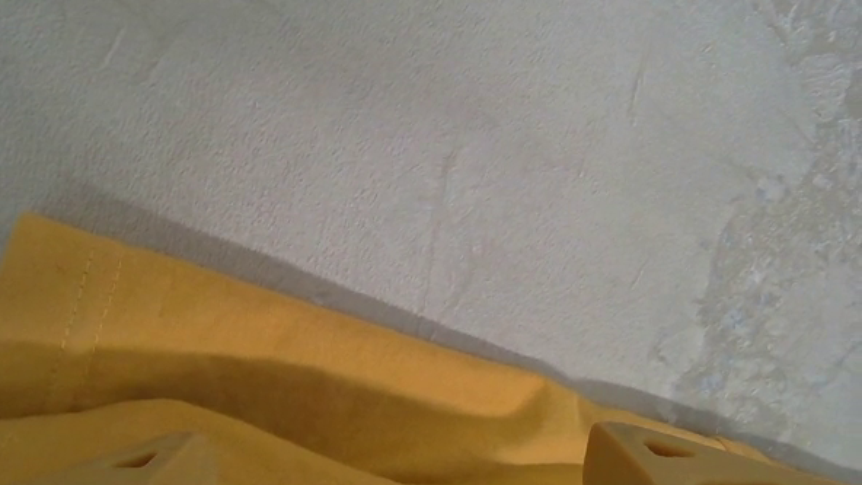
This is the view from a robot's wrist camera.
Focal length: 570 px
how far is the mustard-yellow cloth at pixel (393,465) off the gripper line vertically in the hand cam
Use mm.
down 56
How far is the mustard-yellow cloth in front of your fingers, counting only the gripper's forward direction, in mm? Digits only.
48
